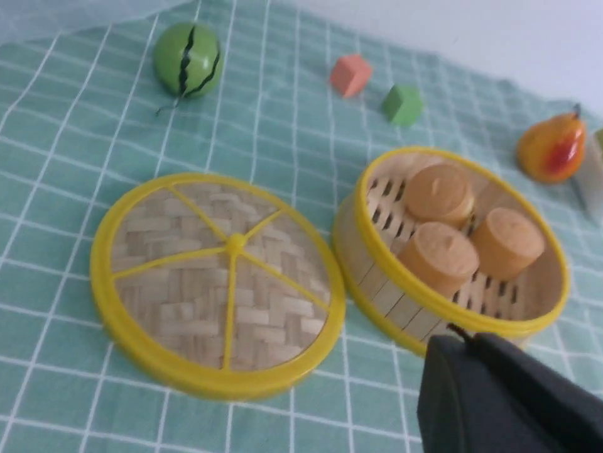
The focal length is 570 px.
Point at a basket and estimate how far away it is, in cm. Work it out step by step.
Location: (508, 309)
Opposite edges: (356, 185), (537, 332)
Size in pixels = sqrt((537 - 356)**2 + (332 - 185)**2) = 233 px
True size ~ 19.3 cm
Depth = focal length * true size / size in pixels = 570 * 19.3 / 233 = 47.2 cm
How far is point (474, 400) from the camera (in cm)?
9.1
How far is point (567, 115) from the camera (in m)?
0.727
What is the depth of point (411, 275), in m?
0.466
